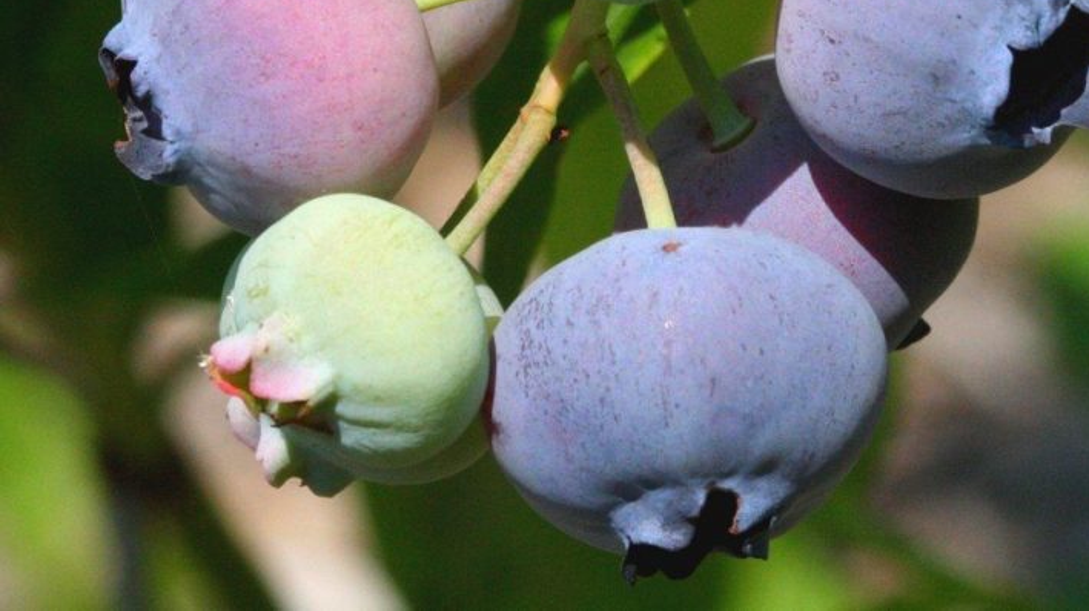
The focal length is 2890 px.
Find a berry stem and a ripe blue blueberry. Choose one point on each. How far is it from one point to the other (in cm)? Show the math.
Berry stem: pixel (526, 129), depth ≈ 11.3 cm
Ripe blue blueberry: pixel (685, 393), depth ≈ 10.2 cm
Difference across the image ≈ 1.1 cm
Depth difference = 11.3 − 10.2 = 1.1 cm
Total distance = √(difference across the image² + depth difference²) = √(1.1² + 1.1²) = 1.6 cm
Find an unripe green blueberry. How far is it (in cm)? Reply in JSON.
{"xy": [352, 347], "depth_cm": 10.3}
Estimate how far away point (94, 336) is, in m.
0.18
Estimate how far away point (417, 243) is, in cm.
10.4
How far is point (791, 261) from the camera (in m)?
0.11
